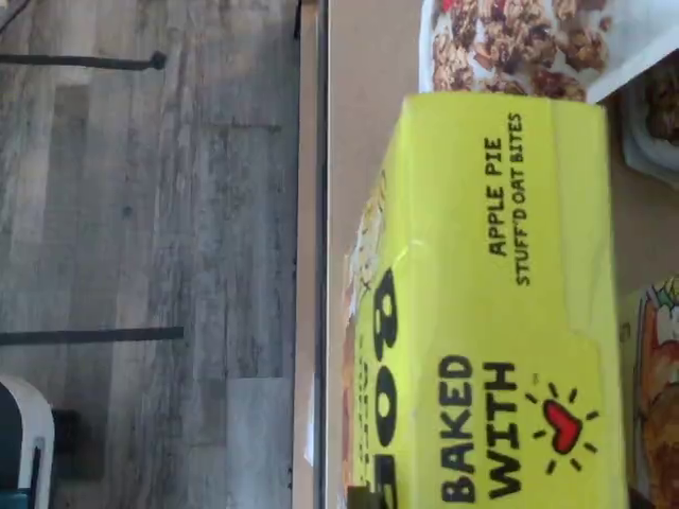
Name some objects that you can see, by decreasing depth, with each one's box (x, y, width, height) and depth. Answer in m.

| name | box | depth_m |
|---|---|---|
| colorful snack package | [620, 277, 59, 232] | 0.262 |
| white granola bag | [419, 0, 260, 103] | 0.216 |

